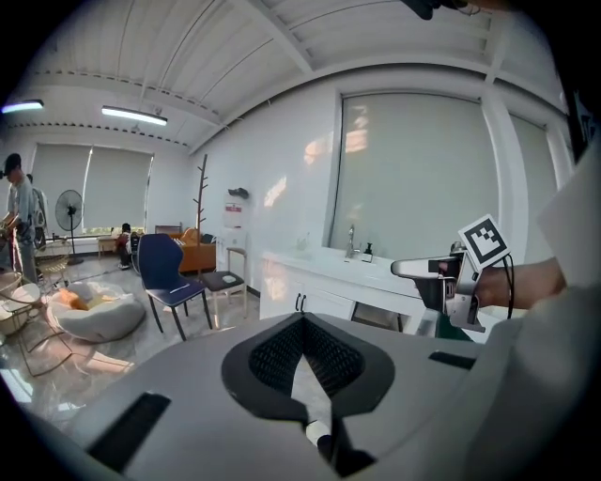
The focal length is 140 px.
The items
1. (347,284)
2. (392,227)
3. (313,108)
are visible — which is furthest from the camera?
(313,108)

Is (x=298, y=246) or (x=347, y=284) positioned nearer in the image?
(x=347, y=284)

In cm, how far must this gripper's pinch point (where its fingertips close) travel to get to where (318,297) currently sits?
73.4

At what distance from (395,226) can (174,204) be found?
470.4 cm

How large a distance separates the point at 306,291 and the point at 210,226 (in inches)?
95.71

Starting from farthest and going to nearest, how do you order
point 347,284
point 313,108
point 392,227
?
1. point 313,108
2. point 392,227
3. point 347,284

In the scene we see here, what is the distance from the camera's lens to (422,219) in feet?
3.161

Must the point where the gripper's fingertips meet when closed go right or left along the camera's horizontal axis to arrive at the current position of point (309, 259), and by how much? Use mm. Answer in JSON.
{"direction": "right", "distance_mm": 56}

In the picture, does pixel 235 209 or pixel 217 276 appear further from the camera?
pixel 235 209

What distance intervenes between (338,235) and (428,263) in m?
1.196

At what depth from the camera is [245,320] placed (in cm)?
128.8

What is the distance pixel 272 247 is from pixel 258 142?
147.5cm

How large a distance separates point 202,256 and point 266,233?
1.280m

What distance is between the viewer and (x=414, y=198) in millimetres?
986

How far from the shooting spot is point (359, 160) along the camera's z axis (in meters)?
1.212

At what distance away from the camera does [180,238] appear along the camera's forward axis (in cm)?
273.3

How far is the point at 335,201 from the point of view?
1.356 metres

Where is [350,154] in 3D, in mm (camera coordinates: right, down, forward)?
(493, -856, 1251)

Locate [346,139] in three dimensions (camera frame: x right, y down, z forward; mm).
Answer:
(465, -1049, 1261)

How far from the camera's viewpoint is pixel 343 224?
1.329 metres

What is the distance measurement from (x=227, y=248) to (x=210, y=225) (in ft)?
4.492

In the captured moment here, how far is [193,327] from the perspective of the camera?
3.330 ft

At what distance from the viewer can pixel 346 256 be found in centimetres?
112.0

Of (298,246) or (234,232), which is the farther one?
(234,232)

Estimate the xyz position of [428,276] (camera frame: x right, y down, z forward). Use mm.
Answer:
(200, 57, 175)

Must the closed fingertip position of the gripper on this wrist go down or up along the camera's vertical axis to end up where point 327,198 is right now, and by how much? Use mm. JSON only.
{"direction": "up", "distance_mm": 427}

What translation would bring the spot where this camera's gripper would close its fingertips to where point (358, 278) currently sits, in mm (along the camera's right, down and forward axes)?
(268, 133, 539)
